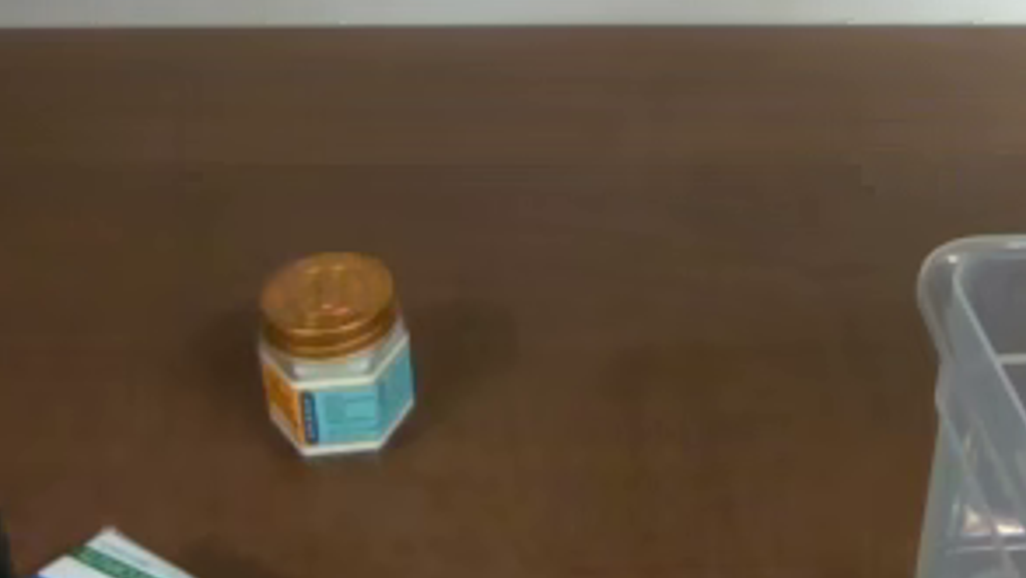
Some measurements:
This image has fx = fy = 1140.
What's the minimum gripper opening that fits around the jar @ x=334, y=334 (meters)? 0.042 m
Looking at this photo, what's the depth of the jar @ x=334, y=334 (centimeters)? 32.3 cm
